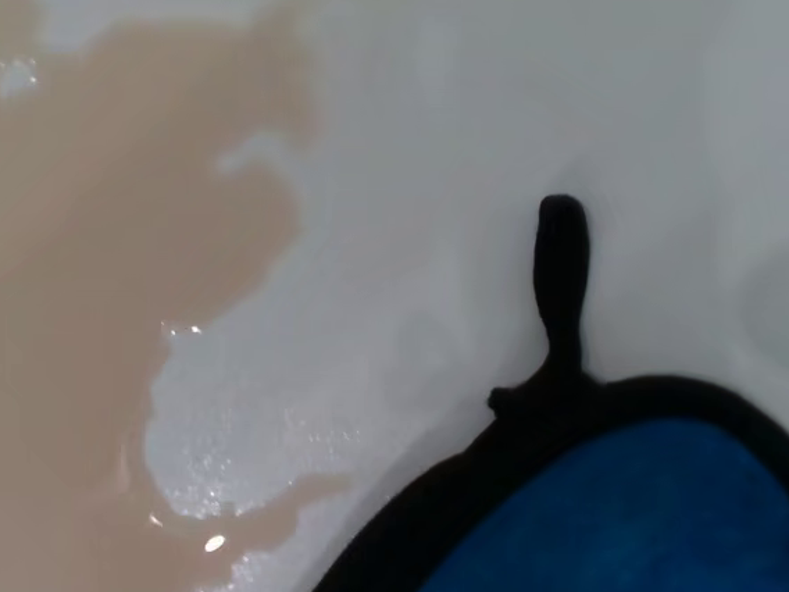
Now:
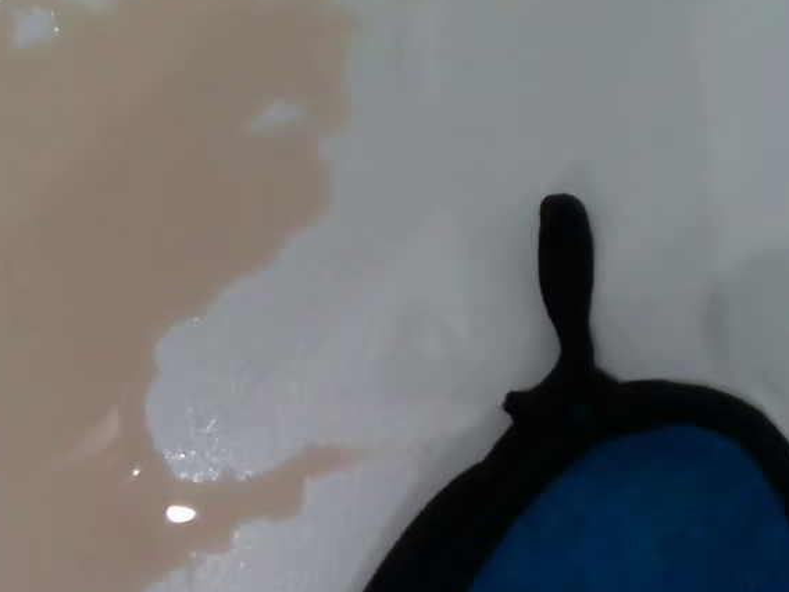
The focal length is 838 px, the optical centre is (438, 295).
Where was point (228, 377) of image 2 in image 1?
[223, 410]
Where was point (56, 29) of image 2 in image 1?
[34, 80]
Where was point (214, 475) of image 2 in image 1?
[215, 510]
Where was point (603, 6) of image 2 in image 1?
[575, 16]
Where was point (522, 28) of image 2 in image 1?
[496, 44]
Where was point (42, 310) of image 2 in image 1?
[38, 355]
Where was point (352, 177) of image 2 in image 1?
[334, 203]
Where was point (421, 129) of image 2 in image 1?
[400, 152]
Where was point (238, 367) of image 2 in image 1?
[232, 400]
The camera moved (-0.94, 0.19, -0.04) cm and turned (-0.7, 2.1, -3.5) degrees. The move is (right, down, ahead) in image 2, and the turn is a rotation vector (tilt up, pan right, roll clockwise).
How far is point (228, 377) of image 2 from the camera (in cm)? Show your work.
In image 1: (223, 410)
Lens distortion: small
With the camera's turn undone = (223, 410) rotated by (0.7, -2.1, 3.5) degrees = (184, 386)
Disparity in x = 184 - 228 = -44 px
Pixels from centre = 184 - 438 = -254 px
Depth = (focal length · move right - pixels from centre · move ahead) / disparity = (838 · (-0.94) - (-254) · (-0.04)) / (-44) = (-787.72 - 10.16) / (-44) = -797.88 / (-44) = 18.1 cm
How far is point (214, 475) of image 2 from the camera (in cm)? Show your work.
In image 1: (215, 510)
Lens distortion: small
With the camera's turn undone = (215, 510) rotated by (0.7, -2.1, 3.5) degrees = (170, 486)
Disparity in x = 170 - 214 = -44 px
Pixels from centre = 170 - 438 = -268 px
Depth = (focal length · move right - pixels from centre · move ahead) / disparity = (838 · (-0.94) - (-268) · (-0.04)) / (-44) = (-787.72 - 10.72) / (-44) = -798.44 / (-44) = 18.1 cm
